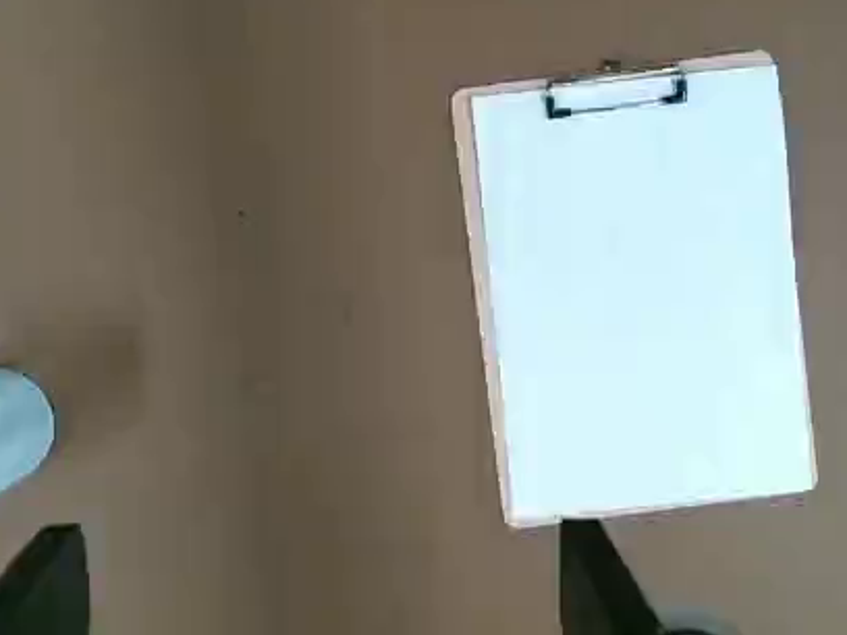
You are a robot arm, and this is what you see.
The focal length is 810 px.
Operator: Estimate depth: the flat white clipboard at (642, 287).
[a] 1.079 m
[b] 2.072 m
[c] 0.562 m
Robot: c
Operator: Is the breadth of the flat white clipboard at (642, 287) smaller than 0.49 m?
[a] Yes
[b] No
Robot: a
